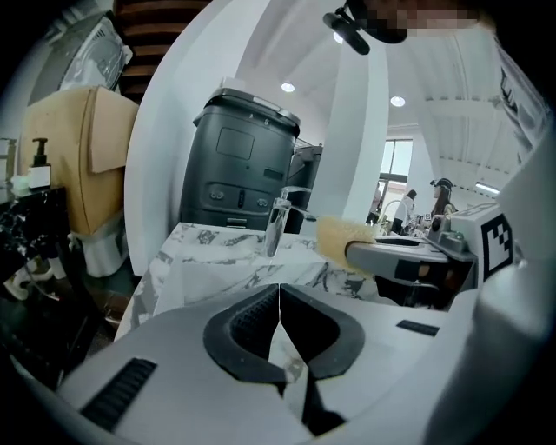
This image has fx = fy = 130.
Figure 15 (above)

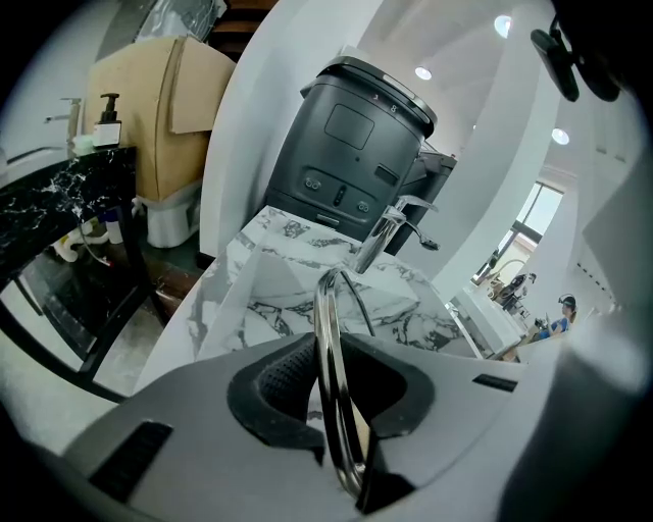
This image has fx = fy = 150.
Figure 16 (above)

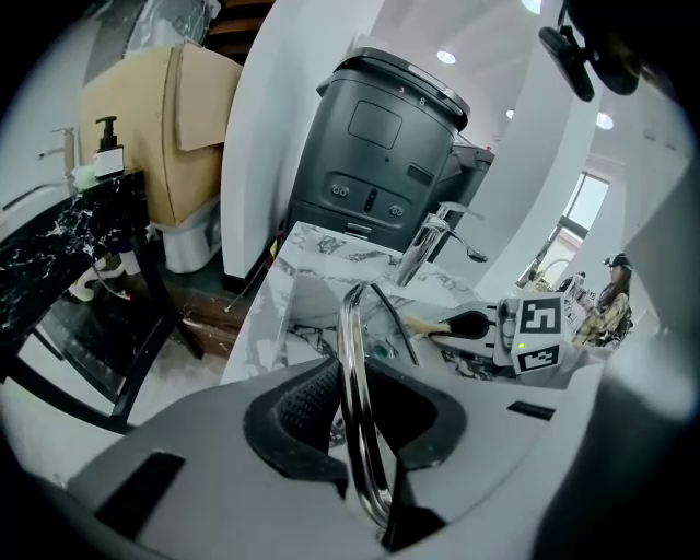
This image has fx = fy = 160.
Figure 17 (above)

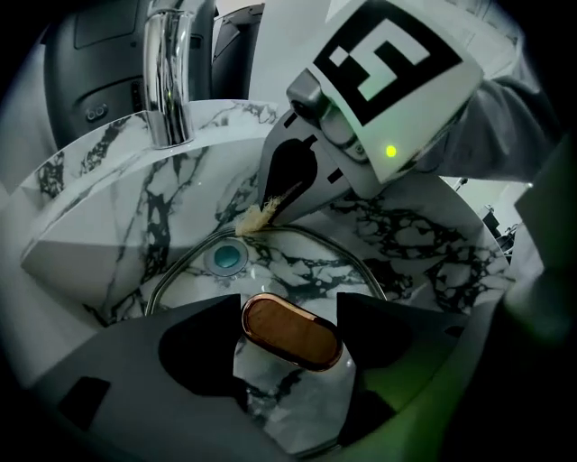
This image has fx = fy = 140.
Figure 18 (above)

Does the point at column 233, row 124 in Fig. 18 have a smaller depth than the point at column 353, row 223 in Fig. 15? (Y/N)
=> N.
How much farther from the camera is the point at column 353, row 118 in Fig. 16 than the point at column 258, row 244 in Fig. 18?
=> 241mm.
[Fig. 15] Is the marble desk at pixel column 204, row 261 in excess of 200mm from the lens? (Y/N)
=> Y.
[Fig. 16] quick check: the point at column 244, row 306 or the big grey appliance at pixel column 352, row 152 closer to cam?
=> The point at column 244, row 306.
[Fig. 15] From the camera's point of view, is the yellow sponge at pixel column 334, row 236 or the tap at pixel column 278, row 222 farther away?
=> The tap.
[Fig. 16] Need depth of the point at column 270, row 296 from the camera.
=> ~308mm.
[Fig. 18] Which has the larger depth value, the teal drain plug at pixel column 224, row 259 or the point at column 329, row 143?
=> The teal drain plug at pixel column 224, row 259.
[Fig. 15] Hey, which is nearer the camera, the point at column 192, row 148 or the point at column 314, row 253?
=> The point at column 314, row 253.
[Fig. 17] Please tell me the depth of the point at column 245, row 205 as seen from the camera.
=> ~498mm.
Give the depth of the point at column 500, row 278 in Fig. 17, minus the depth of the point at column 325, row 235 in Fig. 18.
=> 211mm.
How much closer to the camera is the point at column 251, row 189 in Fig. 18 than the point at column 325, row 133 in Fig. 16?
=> 272mm.
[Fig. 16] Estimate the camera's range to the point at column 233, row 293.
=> ~134mm.
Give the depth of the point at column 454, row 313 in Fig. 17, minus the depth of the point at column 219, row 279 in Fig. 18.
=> 88mm.
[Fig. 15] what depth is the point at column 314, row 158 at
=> ~929mm.
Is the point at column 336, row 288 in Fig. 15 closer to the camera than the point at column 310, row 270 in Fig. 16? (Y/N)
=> N.
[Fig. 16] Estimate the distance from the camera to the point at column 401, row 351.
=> ~73mm.
